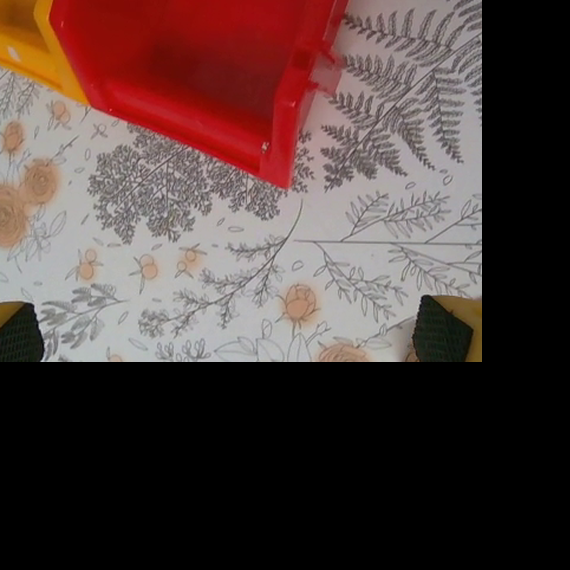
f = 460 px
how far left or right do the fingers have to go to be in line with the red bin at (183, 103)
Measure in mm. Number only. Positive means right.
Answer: -19
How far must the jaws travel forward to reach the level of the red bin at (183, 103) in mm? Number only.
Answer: 142
